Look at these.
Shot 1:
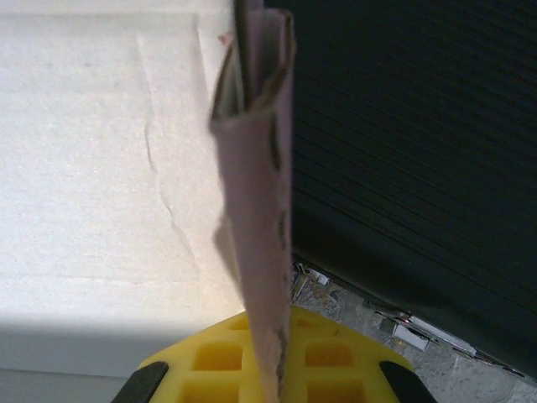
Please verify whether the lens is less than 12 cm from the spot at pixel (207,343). yep
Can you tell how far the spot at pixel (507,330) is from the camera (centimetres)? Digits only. 8.8
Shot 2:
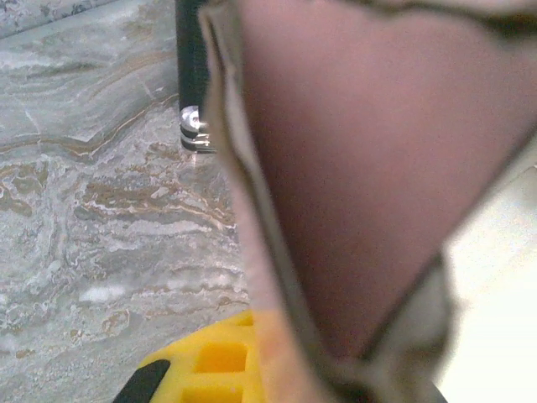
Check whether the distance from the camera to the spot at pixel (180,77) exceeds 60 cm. nope
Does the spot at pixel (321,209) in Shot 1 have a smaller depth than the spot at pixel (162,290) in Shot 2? yep
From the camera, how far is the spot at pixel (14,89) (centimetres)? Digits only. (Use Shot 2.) 30.4
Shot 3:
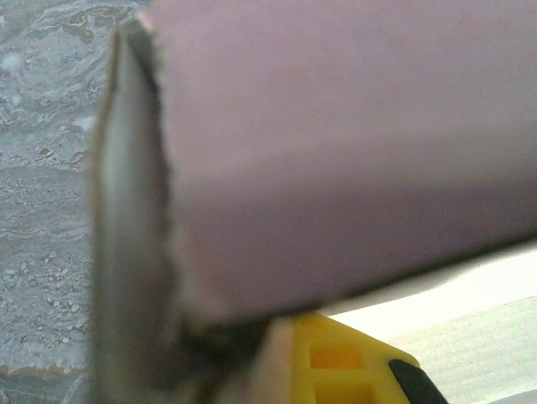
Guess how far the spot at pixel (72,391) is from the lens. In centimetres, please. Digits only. 12.9
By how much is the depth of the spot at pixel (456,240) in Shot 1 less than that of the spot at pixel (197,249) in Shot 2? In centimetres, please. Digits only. 20.2
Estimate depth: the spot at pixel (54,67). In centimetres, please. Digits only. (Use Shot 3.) 23.6
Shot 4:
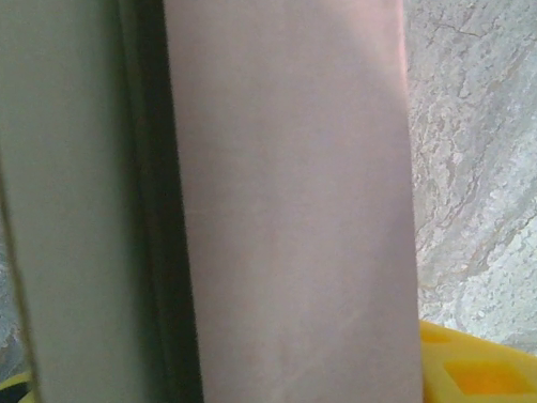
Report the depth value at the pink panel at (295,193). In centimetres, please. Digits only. 5.6
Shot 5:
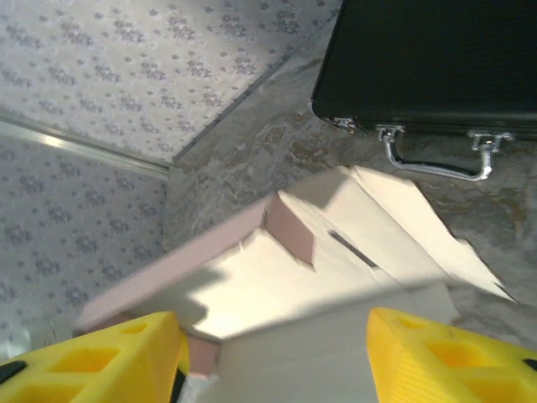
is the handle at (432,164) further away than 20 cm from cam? yep
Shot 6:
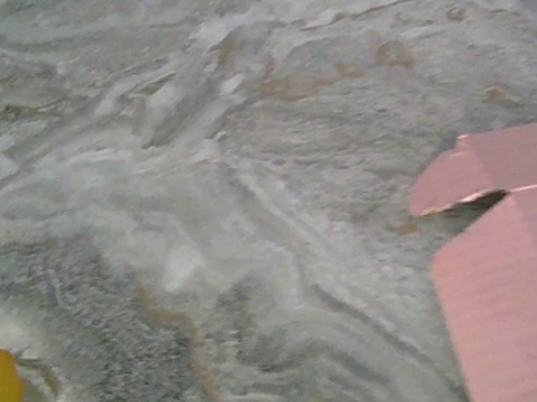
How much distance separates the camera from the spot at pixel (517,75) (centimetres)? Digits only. 20.8
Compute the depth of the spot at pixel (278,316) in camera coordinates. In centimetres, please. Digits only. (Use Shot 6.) 17.1
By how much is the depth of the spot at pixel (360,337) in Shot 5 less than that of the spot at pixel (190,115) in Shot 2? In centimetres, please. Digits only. 3.6
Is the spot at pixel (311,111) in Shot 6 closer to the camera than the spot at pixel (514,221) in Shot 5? yep
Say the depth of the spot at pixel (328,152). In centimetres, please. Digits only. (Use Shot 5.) 43.7
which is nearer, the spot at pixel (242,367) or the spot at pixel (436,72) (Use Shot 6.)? spot at pixel (242,367)
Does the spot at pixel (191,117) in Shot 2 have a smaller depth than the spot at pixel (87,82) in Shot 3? nope
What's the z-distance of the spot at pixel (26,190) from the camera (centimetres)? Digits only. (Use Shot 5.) 70.4
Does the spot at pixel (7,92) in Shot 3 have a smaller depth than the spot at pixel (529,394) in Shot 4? nope
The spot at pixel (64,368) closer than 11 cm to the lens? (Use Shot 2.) nope
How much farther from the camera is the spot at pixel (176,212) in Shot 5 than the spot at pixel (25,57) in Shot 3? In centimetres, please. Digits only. 54.5
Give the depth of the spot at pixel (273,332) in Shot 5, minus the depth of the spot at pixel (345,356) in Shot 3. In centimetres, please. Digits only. 21.0
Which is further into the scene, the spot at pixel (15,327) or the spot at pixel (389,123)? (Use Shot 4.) spot at pixel (15,327)
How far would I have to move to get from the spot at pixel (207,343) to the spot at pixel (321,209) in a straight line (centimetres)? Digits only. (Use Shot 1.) 4.6
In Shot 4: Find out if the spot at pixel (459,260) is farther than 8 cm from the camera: yep
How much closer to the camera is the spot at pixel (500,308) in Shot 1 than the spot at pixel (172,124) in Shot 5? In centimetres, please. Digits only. 67.3
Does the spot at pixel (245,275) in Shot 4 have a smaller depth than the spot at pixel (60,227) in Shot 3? yep
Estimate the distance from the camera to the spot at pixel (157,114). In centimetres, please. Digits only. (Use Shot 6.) 22.3
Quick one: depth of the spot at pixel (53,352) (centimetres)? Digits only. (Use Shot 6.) 17.6
